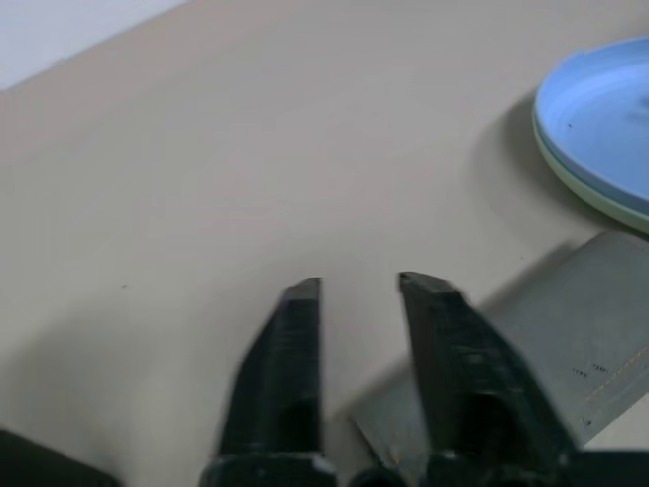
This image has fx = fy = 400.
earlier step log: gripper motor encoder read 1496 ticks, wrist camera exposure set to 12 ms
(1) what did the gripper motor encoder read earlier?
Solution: 1496 ticks
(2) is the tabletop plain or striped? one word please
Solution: plain
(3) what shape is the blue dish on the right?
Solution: it's round, with a raised rim.
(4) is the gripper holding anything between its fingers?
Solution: no, there's nothing between its fingers.
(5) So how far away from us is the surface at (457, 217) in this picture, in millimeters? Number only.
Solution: 242
